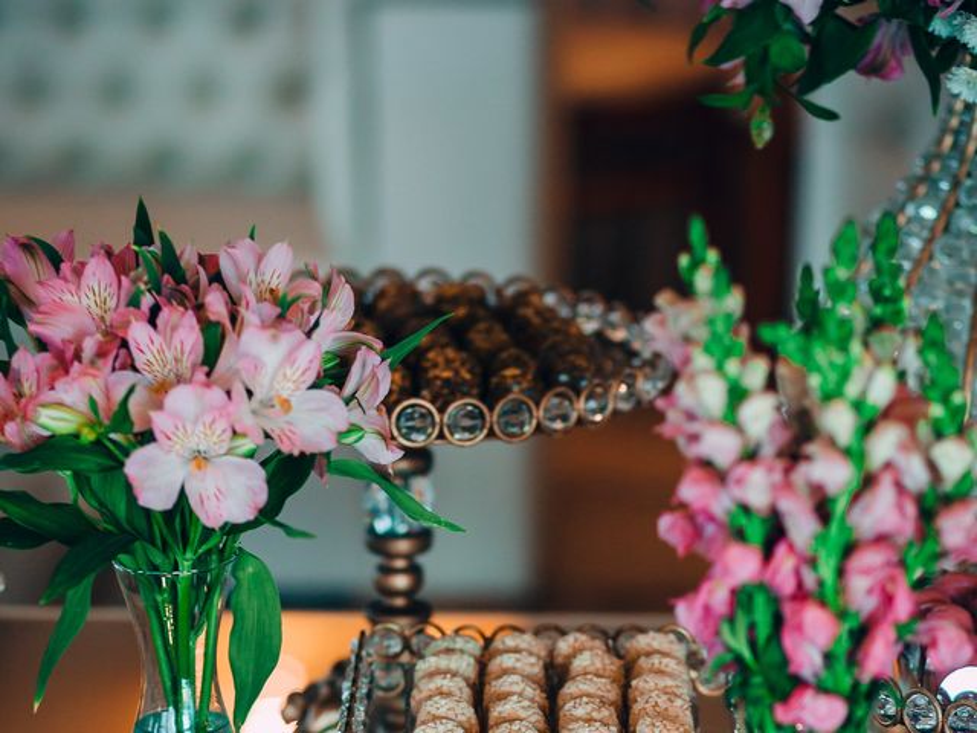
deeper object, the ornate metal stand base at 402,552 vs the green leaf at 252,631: The ornate metal stand base.
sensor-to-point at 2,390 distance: 80.1 centimetres.
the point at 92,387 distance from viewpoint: 77.8 centimetres.
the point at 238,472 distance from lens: 78.0 centimetres.
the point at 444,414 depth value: 96.5 centimetres.
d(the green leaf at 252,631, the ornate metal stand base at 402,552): 24.9 centimetres.
